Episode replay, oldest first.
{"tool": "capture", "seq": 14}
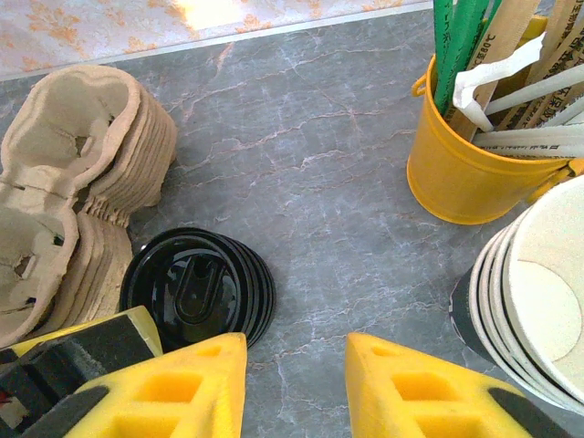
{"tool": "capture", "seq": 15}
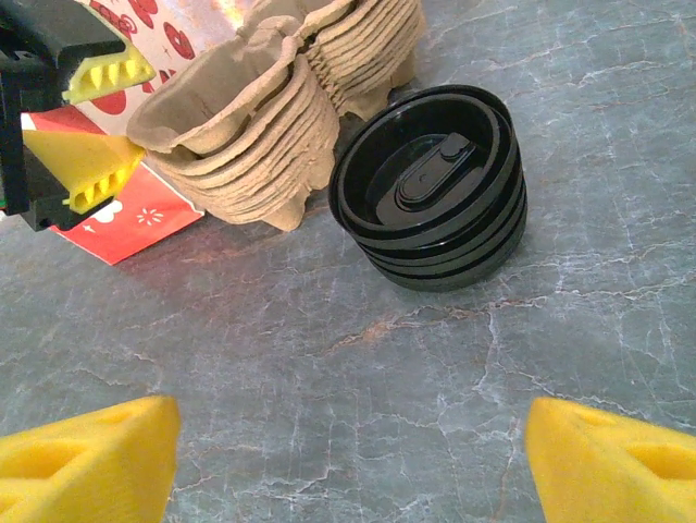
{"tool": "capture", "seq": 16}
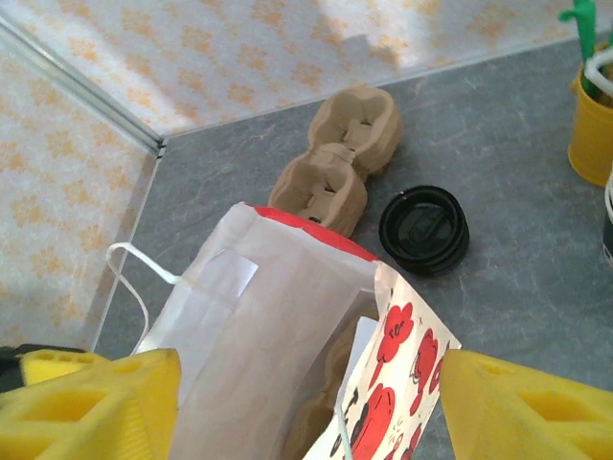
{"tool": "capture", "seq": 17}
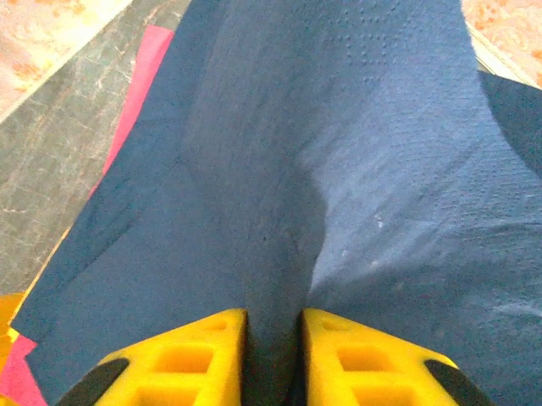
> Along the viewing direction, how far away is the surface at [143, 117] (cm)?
16.8 cm
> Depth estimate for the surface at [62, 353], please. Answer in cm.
14.8 cm
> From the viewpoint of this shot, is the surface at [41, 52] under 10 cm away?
no
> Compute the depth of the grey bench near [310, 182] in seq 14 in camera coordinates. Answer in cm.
31.9 cm
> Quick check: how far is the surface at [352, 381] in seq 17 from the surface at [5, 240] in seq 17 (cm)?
30.6 cm
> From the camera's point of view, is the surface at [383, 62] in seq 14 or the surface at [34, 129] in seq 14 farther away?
the surface at [383, 62] in seq 14
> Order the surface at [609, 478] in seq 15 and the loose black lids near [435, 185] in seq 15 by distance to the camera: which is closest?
the surface at [609, 478] in seq 15
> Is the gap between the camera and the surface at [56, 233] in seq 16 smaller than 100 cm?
yes
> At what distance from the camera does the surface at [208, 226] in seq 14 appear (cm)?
32.4 cm
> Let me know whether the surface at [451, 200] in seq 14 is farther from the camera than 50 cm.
no
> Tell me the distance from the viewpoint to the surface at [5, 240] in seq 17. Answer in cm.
26.1 cm
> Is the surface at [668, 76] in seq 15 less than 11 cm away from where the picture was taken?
no
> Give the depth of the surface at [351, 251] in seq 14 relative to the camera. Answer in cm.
29.5 cm
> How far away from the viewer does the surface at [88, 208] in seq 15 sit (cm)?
22.6 cm
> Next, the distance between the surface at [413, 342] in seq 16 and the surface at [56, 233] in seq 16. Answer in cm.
70.0 cm
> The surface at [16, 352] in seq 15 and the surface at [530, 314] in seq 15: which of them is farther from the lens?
the surface at [16, 352] in seq 15
